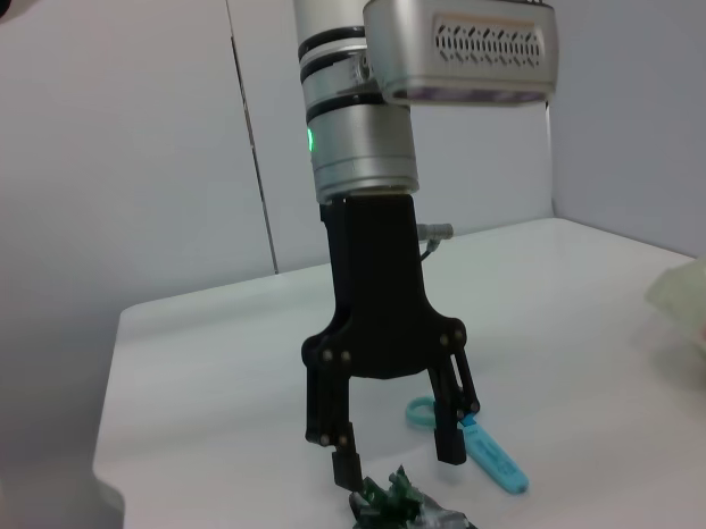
Which object has the greater depth, the spot at pixel [141, 36] or the spot at pixel [85, 511]?
a: the spot at pixel [85, 511]
b: the spot at pixel [141, 36]
-> a
The spot at pixel [38, 82] is how far from the camera?
a: 130.7 cm
b: 79.1 cm
-> b
More than 40 cm between the camera and the spot at pixel [47, 472]?
a: No
b: Yes
-> b
